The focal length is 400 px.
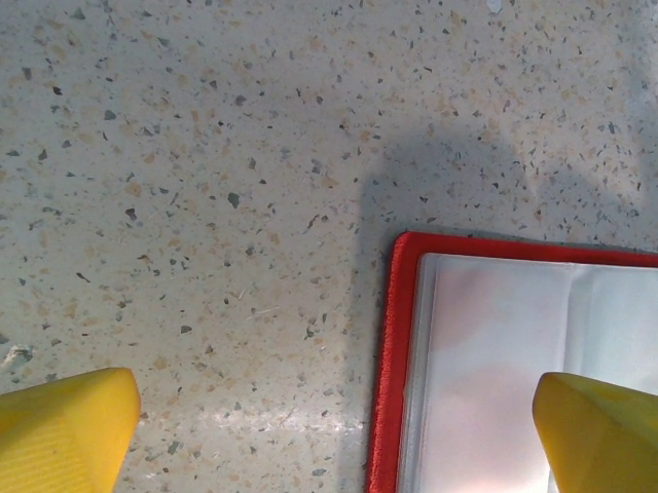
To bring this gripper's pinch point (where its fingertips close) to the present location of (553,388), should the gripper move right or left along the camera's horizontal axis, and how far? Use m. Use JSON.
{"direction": "right", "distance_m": 0.047}

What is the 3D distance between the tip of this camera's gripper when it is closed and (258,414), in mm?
42

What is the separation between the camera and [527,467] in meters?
0.150

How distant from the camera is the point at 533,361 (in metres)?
0.146

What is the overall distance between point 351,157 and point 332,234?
0.025 meters

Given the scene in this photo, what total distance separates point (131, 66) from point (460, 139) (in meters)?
0.106

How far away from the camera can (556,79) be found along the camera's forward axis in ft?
0.501

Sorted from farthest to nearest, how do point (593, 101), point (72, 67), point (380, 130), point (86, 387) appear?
point (593, 101) > point (380, 130) > point (72, 67) > point (86, 387)

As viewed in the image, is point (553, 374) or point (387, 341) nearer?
point (553, 374)

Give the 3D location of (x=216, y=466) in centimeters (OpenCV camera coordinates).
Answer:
(-3.4, 6.7, 12.0)

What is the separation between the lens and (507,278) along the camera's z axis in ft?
0.462

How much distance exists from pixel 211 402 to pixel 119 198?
64mm

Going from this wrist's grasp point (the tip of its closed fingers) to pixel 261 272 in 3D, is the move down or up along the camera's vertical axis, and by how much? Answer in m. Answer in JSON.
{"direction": "up", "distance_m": 0.026}

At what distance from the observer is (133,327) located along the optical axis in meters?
0.110

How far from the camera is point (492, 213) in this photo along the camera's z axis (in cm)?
14.7

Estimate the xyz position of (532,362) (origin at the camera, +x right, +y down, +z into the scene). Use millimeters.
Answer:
(75, 43, 146)

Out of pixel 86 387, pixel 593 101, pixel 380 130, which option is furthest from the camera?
pixel 593 101

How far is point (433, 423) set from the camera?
133mm

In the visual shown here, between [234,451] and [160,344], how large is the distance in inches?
1.60

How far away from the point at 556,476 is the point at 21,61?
158 mm

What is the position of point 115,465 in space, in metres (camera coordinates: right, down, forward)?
(-0.047, 0.048, 0.087)

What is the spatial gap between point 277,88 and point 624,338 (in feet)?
0.556

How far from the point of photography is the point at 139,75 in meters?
0.107

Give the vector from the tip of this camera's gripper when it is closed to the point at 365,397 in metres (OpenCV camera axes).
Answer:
(0.011, 0.017, 0.042)

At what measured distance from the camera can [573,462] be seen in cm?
7.9

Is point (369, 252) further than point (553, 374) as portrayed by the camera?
Yes

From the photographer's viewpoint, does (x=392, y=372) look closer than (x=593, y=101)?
Yes
